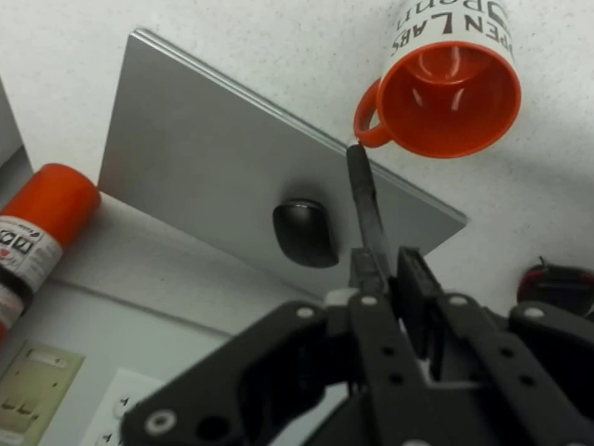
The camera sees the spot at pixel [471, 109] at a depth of 31.5 centimeters.
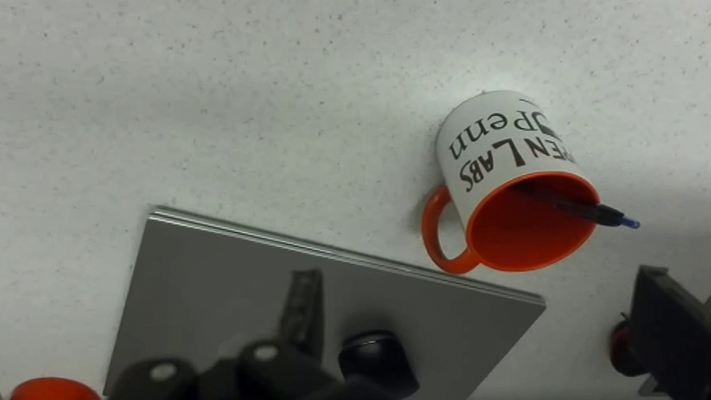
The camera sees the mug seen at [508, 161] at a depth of 35.3 centimeters.
